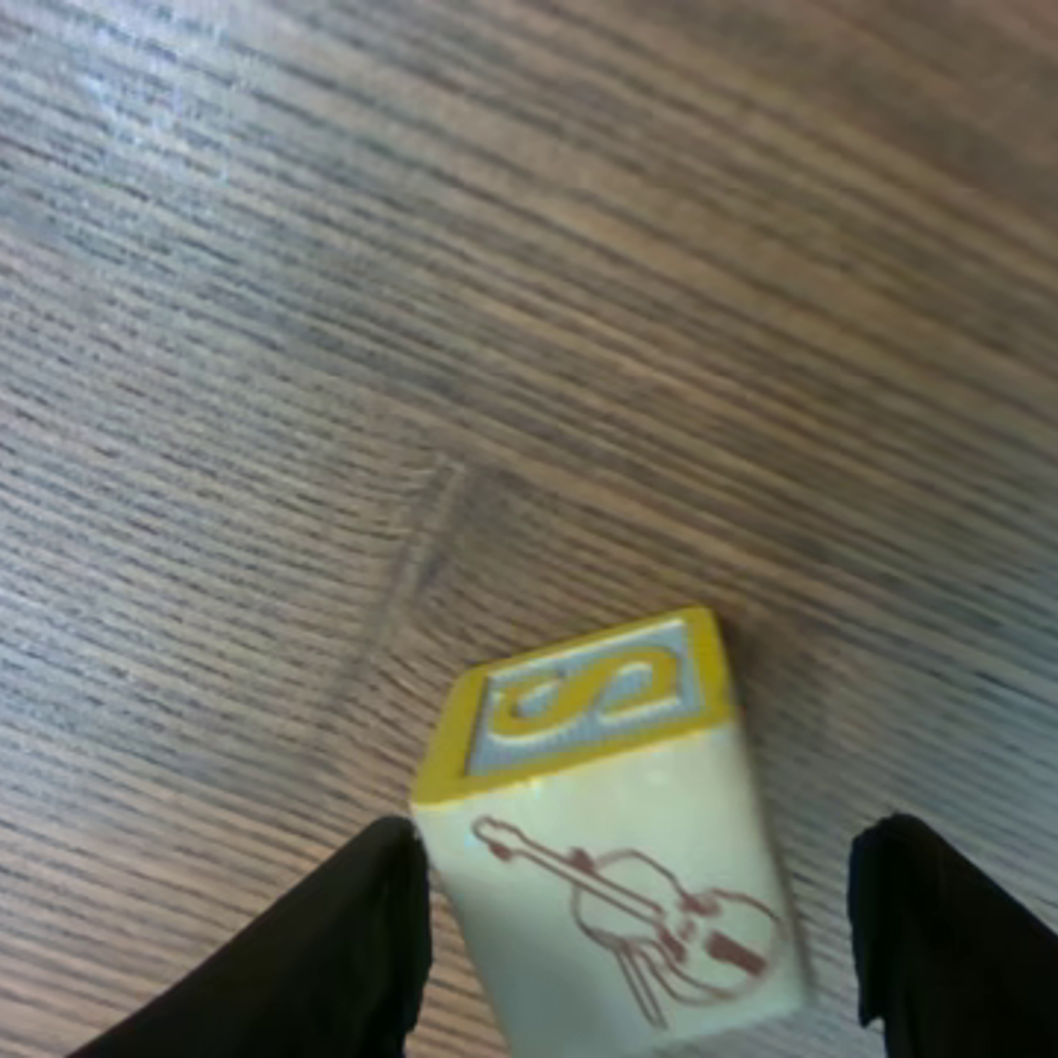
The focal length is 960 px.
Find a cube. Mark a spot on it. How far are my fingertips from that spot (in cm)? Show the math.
Where the fingertips would meet: at (645, 869), depth ≈ 9.5 cm
Cube: at (583, 792), depth ≈ 8.1 cm
Forward = object depth - fingertip depth = 8.1 - 9.5 = -1.4 cm
Right of the fingertips ≈ -0.5 cm
Down from the fingertips ≈ -1.2 cm
Straight-line distance = √(forward² + right² + down²) = √((-1.4)² + (-0.5)² + (-1.2)²) = 1.9 cm
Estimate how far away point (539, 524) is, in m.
0.106
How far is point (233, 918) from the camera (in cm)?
11.8
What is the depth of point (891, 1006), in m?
0.088
